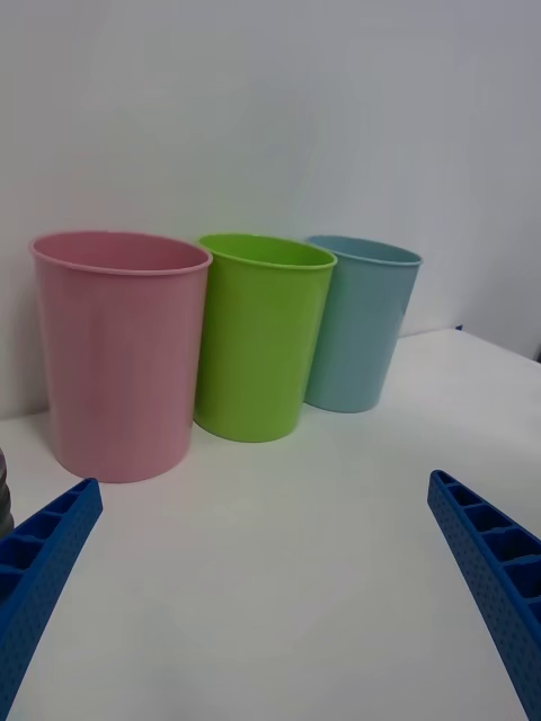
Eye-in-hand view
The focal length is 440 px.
Input: I'm checking: the pink bin at pixel (118,349) further than 60 cm from the camera?
Output: No.
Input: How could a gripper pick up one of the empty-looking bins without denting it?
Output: Grip the rim gently
Input: What's the z-distance of point (496,677) from the camera? [centimetres] A rough figure will do. Just the number.
Output: 30
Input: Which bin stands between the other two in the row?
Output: The green bin
Input: Need depth of point (102,611) from the camera. [centimetres] A rough figure will do. Just the number.
Output: 32
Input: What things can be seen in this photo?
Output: Three coloured bins, a white surface, a pale wall, blue gripper fingers and part of a dark object at the left edge
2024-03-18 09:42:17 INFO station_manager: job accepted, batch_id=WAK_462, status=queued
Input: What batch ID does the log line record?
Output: The log line records the batch ID WAK_462.
Input: how far is point (383,185) from the pink bin at pixel (118,349) in real life
[centimetres] A rough figure will do. Just the number.
Output: 52
